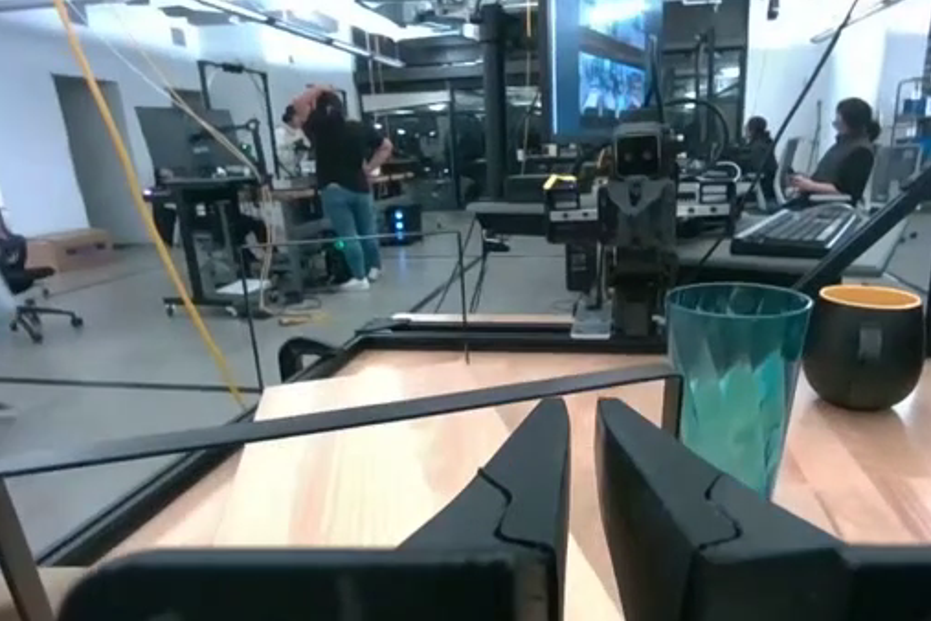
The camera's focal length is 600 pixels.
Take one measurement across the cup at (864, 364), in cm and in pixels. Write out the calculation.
True span ≈ 12.2 cm
Edges: (864, 287), (864, 410)
Span in pixels = 410 - 287 = 123 px
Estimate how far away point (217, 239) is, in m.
4.427
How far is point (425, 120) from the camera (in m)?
5.150
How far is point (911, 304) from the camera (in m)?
0.532
